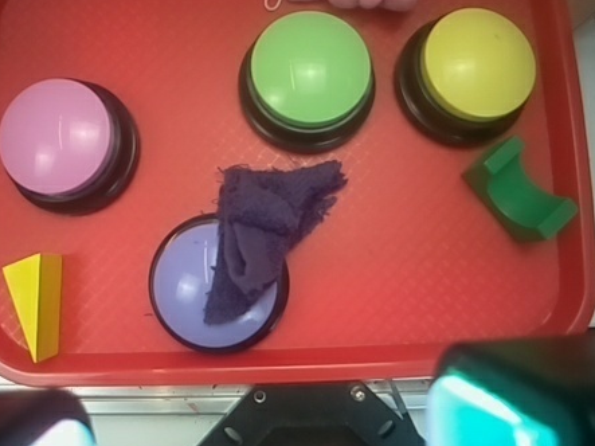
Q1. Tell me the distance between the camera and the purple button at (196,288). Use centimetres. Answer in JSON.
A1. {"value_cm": 24.0}

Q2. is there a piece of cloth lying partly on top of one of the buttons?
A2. yes, a dark cloth is draped over part of one.

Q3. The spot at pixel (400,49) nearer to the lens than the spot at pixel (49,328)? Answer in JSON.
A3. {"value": false}

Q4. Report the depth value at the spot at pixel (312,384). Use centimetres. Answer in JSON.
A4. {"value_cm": 26.9}

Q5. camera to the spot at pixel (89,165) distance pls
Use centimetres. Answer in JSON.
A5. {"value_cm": 25.0}

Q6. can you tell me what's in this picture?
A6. a red tray holds several round coloured buttons with black bases, a dark purple cloth, and a few green and yellow blocks, seen from above with gripper parts at the bottom edge.

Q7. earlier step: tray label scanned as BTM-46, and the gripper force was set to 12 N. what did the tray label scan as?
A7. it scanned as BTM-46

